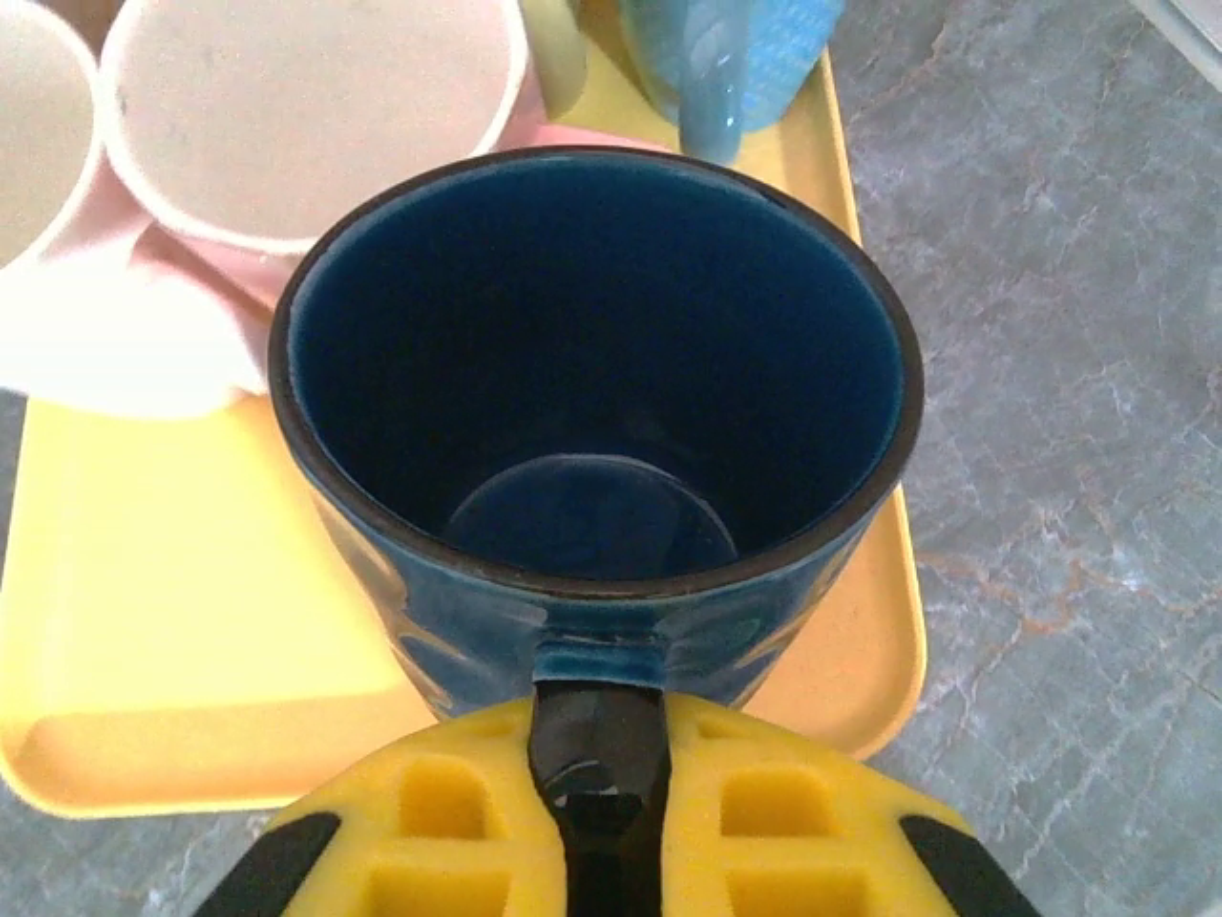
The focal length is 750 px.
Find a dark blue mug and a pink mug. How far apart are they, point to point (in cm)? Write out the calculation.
Dark blue mug: pixel (592, 383), depth: about 15.9 cm
Pink mug: pixel (316, 96), depth: about 15.1 cm
Offset in the image plane: about 8.1 cm
Depth offset = 15.9 - 15.1 = 0.8 cm
Total distance = sqrt(offset in the image plane^2 + depth offset^2) = sqrt(8.1^2 + 0.8^2) = 8.1 cm
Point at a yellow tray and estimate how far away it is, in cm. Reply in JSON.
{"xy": [170, 652], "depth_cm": 22.7}
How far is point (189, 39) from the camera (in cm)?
15.1
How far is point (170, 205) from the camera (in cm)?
13.5
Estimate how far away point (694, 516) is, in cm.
16.4
